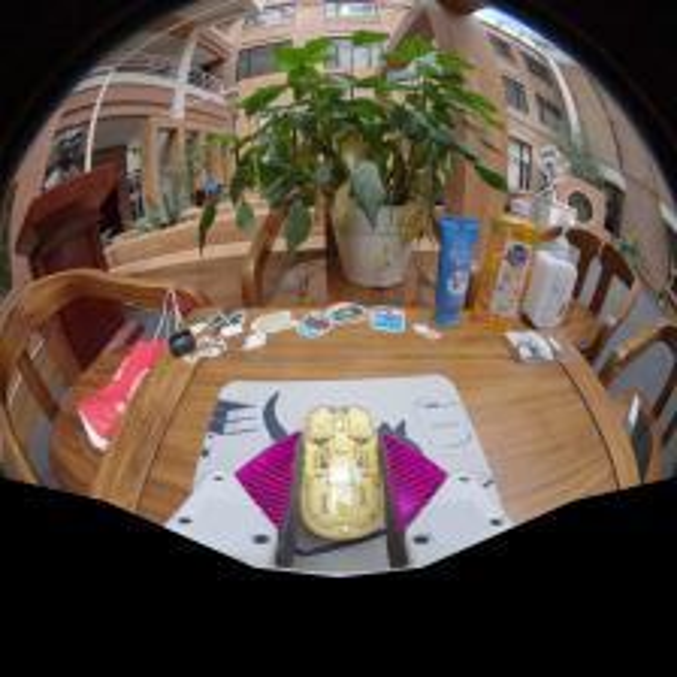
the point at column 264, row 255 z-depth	28.9 inches
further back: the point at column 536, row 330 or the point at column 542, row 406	the point at column 536, row 330
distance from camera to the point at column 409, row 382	11.2 inches
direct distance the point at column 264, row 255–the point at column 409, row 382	24.1 inches
